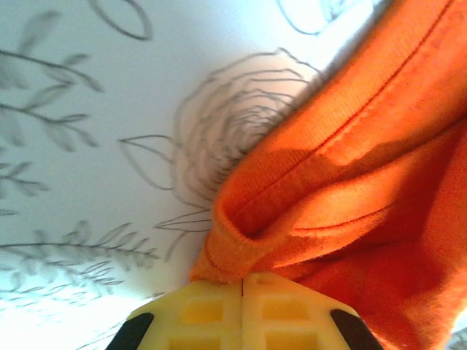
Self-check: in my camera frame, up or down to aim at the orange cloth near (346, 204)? up
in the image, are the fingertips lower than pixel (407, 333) no
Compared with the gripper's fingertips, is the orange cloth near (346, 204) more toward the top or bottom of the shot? top
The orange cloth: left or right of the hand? right
